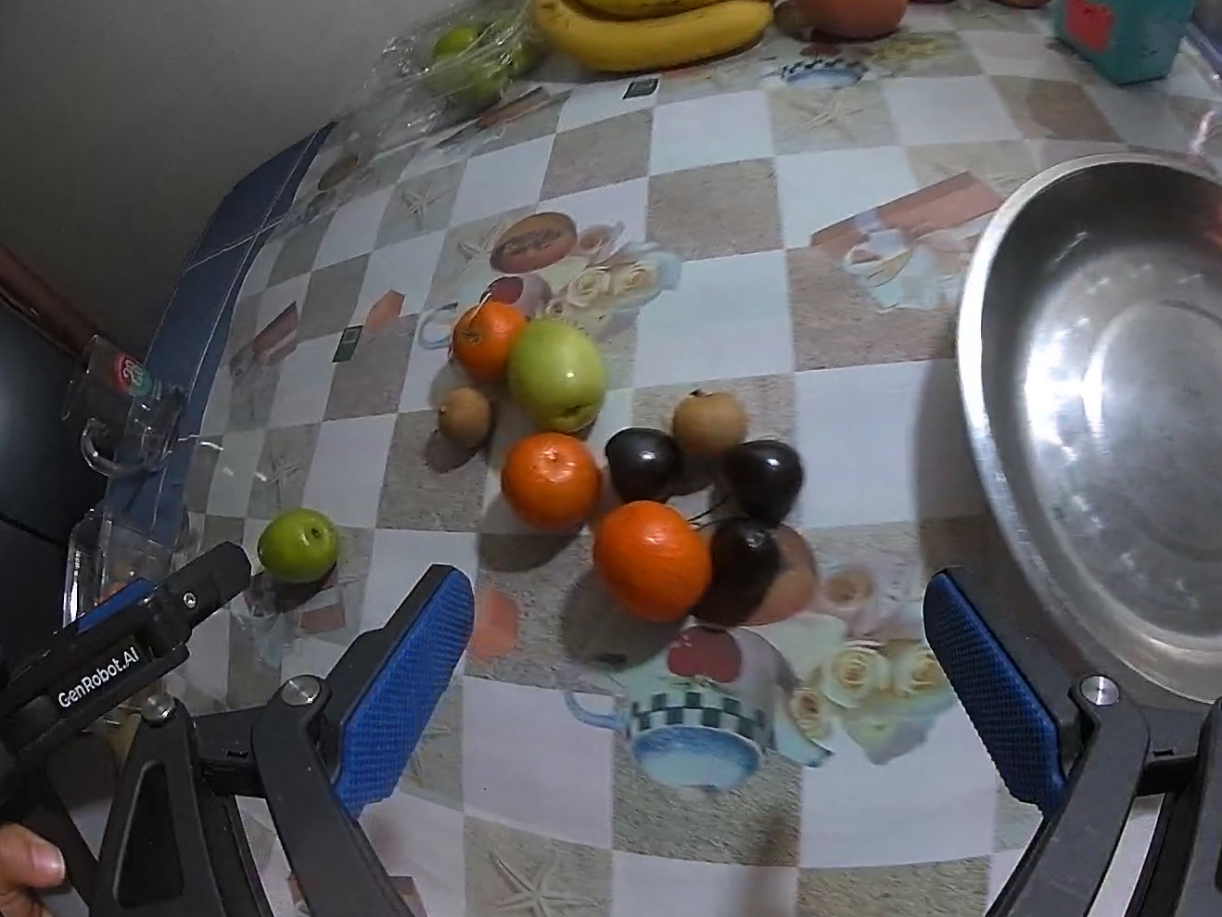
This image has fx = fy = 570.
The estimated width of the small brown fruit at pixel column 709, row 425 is three centimetres.
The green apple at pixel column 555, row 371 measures four centimetres across.
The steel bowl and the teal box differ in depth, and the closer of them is the steel bowl.
